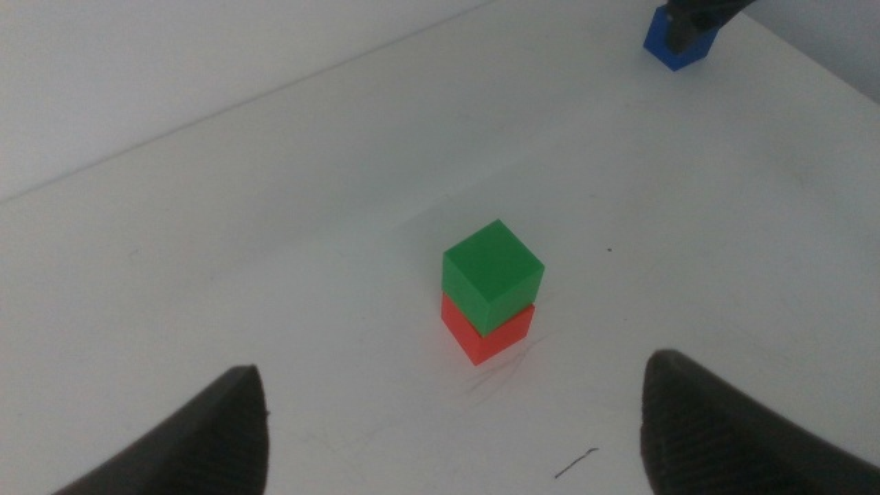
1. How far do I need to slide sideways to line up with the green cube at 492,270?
From here, 31mm right.
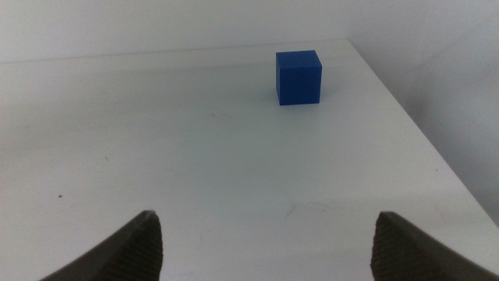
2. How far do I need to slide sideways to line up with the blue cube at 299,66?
From here, 53mm right.
